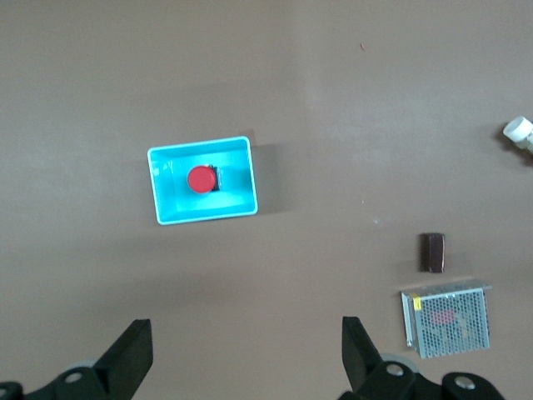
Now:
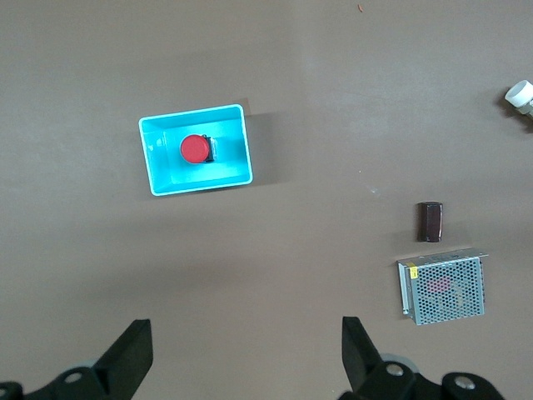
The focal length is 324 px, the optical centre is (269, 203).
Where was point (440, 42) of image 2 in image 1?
[439, 80]
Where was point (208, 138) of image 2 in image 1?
[215, 168]
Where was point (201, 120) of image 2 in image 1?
[208, 150]
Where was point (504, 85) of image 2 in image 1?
[502, 120]
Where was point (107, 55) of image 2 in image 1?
[119, 87]
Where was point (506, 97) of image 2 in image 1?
[504, 132]
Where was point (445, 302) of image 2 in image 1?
[449, 335]
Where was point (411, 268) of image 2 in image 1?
[415, 299]
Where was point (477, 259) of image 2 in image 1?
[480, 291]
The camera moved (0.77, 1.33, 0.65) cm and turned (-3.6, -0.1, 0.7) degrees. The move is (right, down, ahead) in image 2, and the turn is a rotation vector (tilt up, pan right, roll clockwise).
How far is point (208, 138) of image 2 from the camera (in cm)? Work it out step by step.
Same point in image 1: (215, 168)
Lens distortion: small
Corrected for the turn = (215, 168) rotated by (3.6, 0.1, -0.7) degrees = (215, 148)
Disparity in y = 148 − 138 = 10 px
Pixels from centre = 148 − 203 = -55 px
Depth = (focal length × move down − pixels from centre × move ahead) / disparity = (324 × 1.33 − (-55) × 0.65) / 10 = (430.92 − (-35.75)) / 10 = 466.67 / 10 = 46.7 cm
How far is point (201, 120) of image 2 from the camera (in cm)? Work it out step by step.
Same point in image 1: (208, 150)
Lens distortion: small
Corrected for the turn = (208, 150) rotated by (3.6, 0.1, -0.7) degrees = (207, 130)
Disparity in y = 130 − 120 = 10 px
Pixels from centre = 130 − 203 = -73 px
Depth = (focal length × move down − pixels from centre × move ahead) / disparity = (324 × 1.33 − (-73) × 0.65) / 10 = (430.92 − (-47.45)) / 10 = 478.37 / 10 = 47.8 cm
